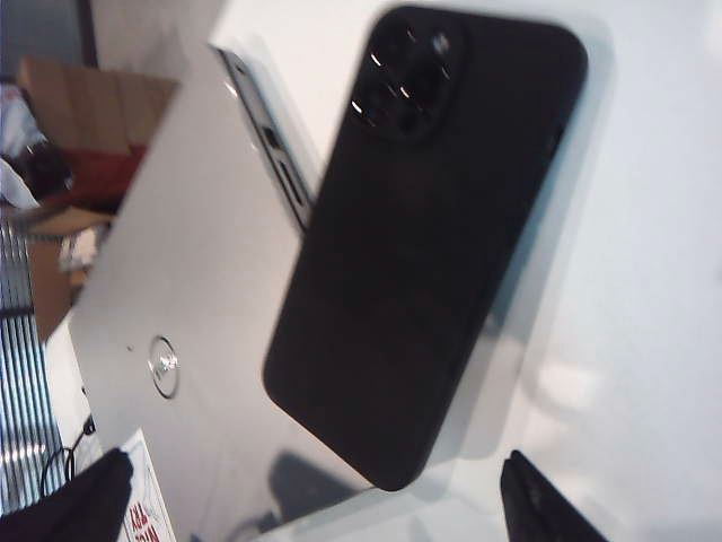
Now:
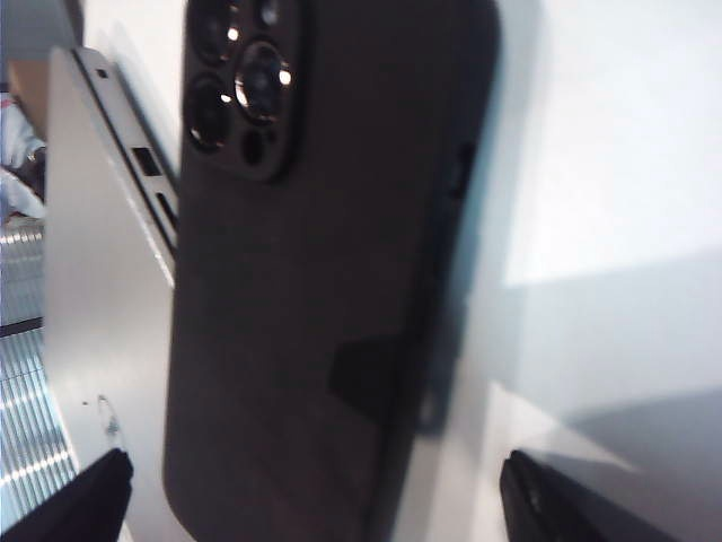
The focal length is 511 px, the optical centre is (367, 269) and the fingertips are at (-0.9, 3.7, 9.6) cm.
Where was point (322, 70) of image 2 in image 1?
[471, 79]
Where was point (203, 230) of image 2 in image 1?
[350, 178]
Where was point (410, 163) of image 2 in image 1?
[524, 135]
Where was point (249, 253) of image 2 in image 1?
[388, 192]
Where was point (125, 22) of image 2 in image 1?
[263, 33]
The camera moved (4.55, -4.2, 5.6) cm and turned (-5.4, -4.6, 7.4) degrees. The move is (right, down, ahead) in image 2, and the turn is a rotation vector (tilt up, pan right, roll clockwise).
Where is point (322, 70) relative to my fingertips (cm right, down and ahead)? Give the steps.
Same point in image 1: (471, 79)
Lens distortion: small
Without the rotation = (471, 79) rotated by (5.4, 4.6, -7.4) degrees = (489, 2)
Disparity in x = 489 - 322 = 167 px
Pixels from centre = 489 - 367 = 122 px
Depth = (focal length · move right - pixels from centre · move ahead) / disparity = (511 · 4.55 - 122 · 5.6) / 167 = (2325.05 - 683.2) / 167 = 1641.85 / 167 = 9.8 cm
Right of the camera = (x - centre x) · depth / focal length = (322 - 367) · 9.8 / 511 = -0.9 cm
Down from the camera = (y - centre y) · depth / focal length = (70 - 269) · 9.8 / 511 = -3.8 cm
Offset = (right, down, depth) - fingertips = (-0.9, -3.8, 9.8) - (-0.9, 3.7, 9.6) = (0.0, -7.5, 0.2) cm
Would closing now pinch that exact spot? no
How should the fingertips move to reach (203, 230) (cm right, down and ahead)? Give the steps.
Same point in image 1: (350, 178)
Lens distortion: small
Without the rotation = (350, 178) rotated by (5.4, 4.6, -7.4) degrees = (376, 128)
Disparity in x = 376 - 203 = 173 px
Pixels from centre = 376 - 367 = 9 px
Depth = (focal length · move right - pixels from centre · move ahead) / disparity = (511 · 4.55 - 9 · 5.6) / 173 = (2325.05 - 50.4) / 173 = 2274.65 / 173 = 13.1 cm
Right of the camera = (x - centre x) · depth / focal length = (203 - 367) · 13.1 / 511 = -4.2 cm
Down from the camera = (y - centre y) · depth / focal length = (230 - 269) · 13.1 / 511 = -1.0 cm
Offset = (right, down, depth) - fingertips = (-4.2, -1.0, 13.1) - (-0.9, 3.7, 9.6) = (-3.3, -4.7, 3.5) cm
Would closing now pinch that exact spot? no
